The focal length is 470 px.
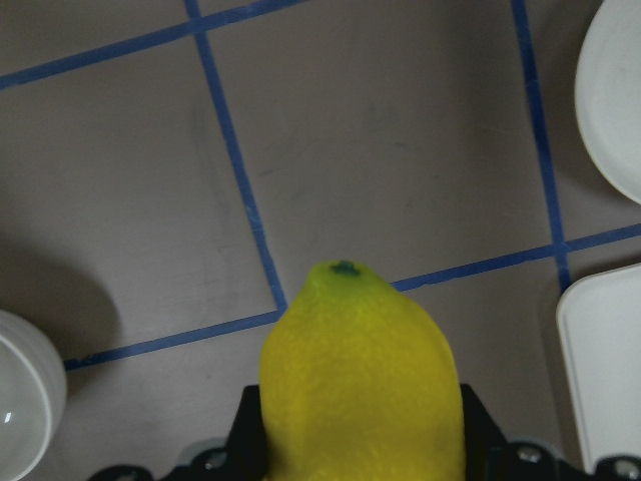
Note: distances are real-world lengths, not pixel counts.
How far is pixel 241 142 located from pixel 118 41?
118mm

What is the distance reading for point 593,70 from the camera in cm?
34.6

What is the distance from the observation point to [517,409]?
418 mm

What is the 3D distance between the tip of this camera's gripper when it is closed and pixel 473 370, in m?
0.283

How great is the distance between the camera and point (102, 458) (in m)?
0.434

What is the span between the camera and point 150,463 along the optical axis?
43.4 centimetres

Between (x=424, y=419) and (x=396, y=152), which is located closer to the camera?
(x=424, y=419)

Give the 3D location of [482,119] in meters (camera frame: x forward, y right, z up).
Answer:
(0.362, 0.124, 0.094)

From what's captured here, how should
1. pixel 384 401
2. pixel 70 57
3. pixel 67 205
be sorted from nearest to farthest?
pixel 384 401
pixel 70 57
pixel 67 205

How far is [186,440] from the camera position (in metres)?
0.428

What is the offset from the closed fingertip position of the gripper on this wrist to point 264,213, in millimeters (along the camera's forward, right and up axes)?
(220, -59, 79)

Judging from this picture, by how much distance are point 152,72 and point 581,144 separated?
13.30 inches

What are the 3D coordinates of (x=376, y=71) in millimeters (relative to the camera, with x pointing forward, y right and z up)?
(355, 41, 129)

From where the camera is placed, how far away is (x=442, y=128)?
1.194 ft

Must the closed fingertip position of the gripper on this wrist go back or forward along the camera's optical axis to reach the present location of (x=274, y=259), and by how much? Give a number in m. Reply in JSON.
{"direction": "forward", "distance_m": 0.229}

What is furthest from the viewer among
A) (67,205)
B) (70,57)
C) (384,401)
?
(67,205)

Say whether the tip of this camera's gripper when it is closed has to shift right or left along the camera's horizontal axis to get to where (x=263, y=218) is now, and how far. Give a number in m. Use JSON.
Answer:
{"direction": "left", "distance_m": 0.060}

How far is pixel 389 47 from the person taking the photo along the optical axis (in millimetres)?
351

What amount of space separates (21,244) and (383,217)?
302mm

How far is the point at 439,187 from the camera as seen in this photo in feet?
1.229

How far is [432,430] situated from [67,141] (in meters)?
0.363

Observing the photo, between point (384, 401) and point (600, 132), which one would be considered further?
point (600, 132)

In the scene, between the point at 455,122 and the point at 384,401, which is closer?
the point at 384,401

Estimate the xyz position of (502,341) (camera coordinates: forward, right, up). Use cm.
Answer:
(40.3, 15.5, -8.7)

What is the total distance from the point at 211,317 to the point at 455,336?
0.210 metres

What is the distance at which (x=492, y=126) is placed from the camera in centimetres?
36.3

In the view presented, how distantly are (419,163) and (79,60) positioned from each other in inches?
10.78
